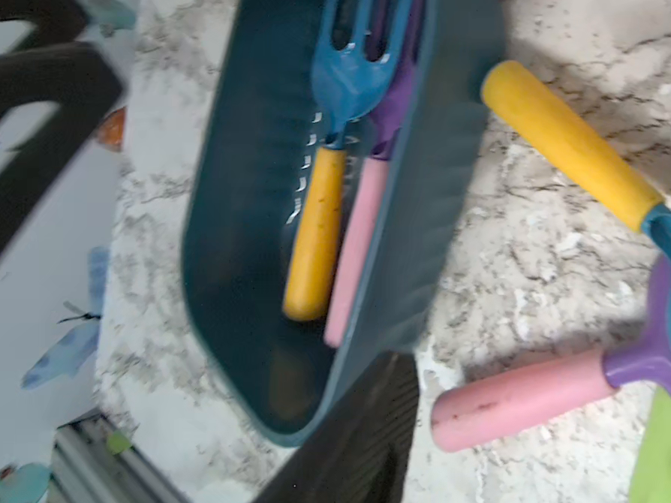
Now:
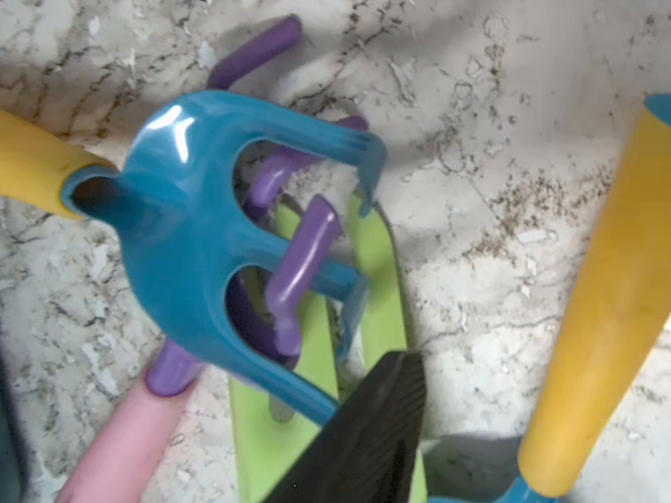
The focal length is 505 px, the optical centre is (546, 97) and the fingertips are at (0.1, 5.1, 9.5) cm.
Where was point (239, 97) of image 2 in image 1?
out of view
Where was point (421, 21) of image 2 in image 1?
out of view
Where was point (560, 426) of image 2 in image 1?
out of view
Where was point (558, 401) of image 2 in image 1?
out of view
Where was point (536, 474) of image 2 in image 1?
out of view
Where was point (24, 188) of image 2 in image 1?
[614, 197]
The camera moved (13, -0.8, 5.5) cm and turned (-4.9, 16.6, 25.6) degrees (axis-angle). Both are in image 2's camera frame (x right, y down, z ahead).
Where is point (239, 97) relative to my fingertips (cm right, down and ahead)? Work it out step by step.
In image 1: out of view, so can't triangulate
Estimated depth ≈ 12.8 cm
Right of the camera = (x − centre x) × depth ÷ focal length = (239 − 546) × 12.8 ÷ 505 = -7.8 cm
Down from the camera = (y − centre y) × depth ÷ focal length = (97 − 97) × 12.8 ÷ 505 = 0.0 cm
Offset = (right, down, depth) − fingertips = (-7.8, 0.0, 12.8) − (0.1, 5.1, 9.5) = (-7.9, -5.1, 3.3) cm
Is that point where the fingertips would close? no
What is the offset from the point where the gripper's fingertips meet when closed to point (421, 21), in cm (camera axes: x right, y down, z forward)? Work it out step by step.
In image 1: out of view, so can't triangulate
Estimated depth ≈ 13.8 cm
Right of the camera ≈ -3.4 cm
Down from the camera ≈ -1.9 cm
Offset = (right, down, depth) − fingertips = (-3.4, -1.9, 13.8) − (0.1, 5.1, 9.5) = (-3.5, -7.0, 4.3) cm
Is that point where the fingertips would close? no
